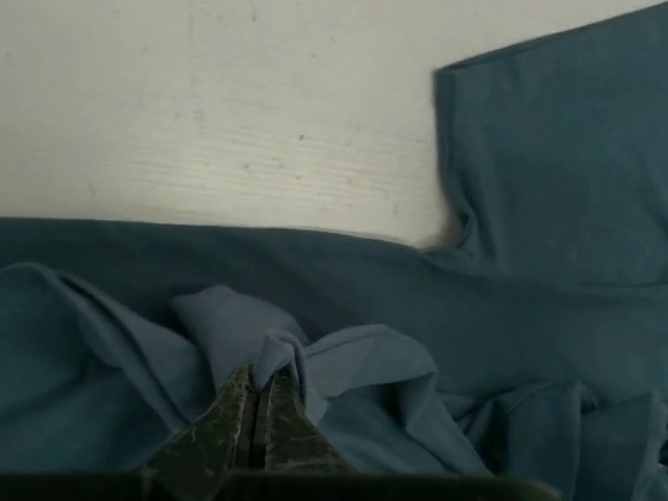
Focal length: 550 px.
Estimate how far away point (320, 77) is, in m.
0.293
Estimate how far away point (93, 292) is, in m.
0.261
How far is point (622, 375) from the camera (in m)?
0.393
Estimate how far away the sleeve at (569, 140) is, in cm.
34.2
